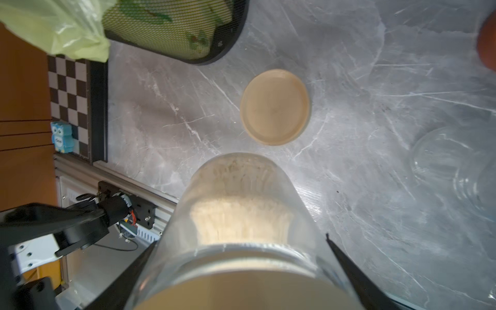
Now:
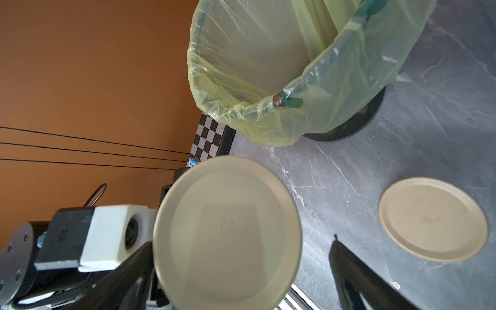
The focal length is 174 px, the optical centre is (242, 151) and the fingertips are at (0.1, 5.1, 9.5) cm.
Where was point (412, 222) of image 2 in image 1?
[264, 117]
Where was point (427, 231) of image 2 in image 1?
[274, 121]
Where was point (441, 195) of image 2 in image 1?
[281, 84]
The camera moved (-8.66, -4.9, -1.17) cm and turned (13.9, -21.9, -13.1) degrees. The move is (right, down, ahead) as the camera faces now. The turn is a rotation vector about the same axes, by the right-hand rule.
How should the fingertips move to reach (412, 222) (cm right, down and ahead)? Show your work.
In image 1: (264, 117)
Lens distortion: small
Without the rotation = (264, 117) rotated by (-13.9, 21.9, 13.1) degrees = (341, 173)
Disparity in x = 341 - 412 = -71 px
Pixels from centre = 341 - 242 = 99 px
Depth = (focal length * move right - pixels from centre * move ahead) / disparity = (174 * (-8.66) - 99 * (-1.17)) / (-71) = (-1506.84 - (-115.83)) / (-71) = -1391.01 / (-71) = 19.6 cm
Right of the camera ≈ 19.1 cm
Down from the camera ≈ 7.5 cm
From the fingertips = (right, down, depth) - fingertips = (19.1, 7.5, 19.6) - (0.1, 5.1, 9.5) = (19.0, 2.4, 10.1) cm
Between the fingers? no
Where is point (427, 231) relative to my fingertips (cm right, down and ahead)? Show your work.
In image 1: (274, 121)
Lens distortion: small
Without the rotation = (274, 121) rotated by (-13.9, 21.9, 13.1) degrees = (353, 180)
Disparity in x = 353 - 427 = -74 px
Pixels from centre = 353 - 242 = 111 px
Depth = (focal length * move right - pixels from centre * move ahead) / disparity = (174 * (-8.66) - 111 * (-1.17)) / (-74) = (-1506.84 - (-129.87)) / (-74) = -1376.97 / (-74) = 18.6 cm
Right of the camera ≈ 19.8 cm
Down from the camera ≈ 8.0 cm
From the fingertips = (right, down, depth) - fingertips = (19.8, 8.0, 18.6) - (0.1, 5.1, 9.5) = (19.7, 2.9, 9.1) cm
Between the fingers? no
